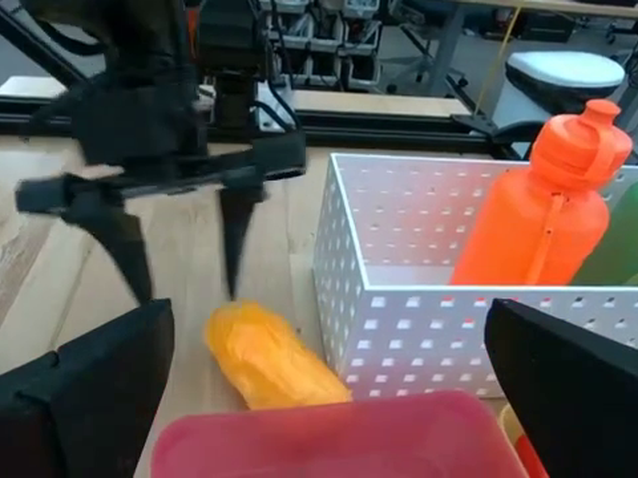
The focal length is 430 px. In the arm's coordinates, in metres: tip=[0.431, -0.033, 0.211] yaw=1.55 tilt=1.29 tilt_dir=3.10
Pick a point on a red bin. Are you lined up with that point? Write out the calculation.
Red bin: at (323, 445)
Spot straight below the gripper: below the image
Gap right in the image ~ 0.024 m
Gap up in the image ~ 0.060 m
Image right, in the arm's axes = (cos(yaw), sin(yaw)) = (cos(1.55), sin(1.55)) = (0.021, 1.000)
Image up, in the arm's axes = (-sin(yaw), cos(yaw)) = (-1.000, 0.021)
Move = gap right * image right + gap up * image up = 0.024 * (0.021, 1.000) + 0.060 * (-1.000, 0.021) = (-0.059, 0.025) m
Goal = tip + move = (0.431, -0.033) + (-0.059, 0.025) = (0.372, -0.008) m
Distance to move = sqrt((-0.059)**2 + 0.025**2) = 0.064 m
Lined up (within 0.02 m)? 0.064 >= 0.02, so no
